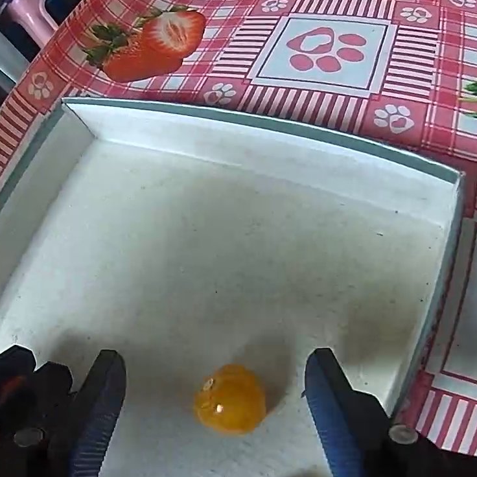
Can you see whether the yellow cherry tomato at (229, 402) or the tray at (189, 241) is farther from the camera? Answer in a sentence.
That would be the tray.
What would you say the width of the yellow cherry tomato at (229, 402) is? Tell me briefly.
roughly 2.3 cm
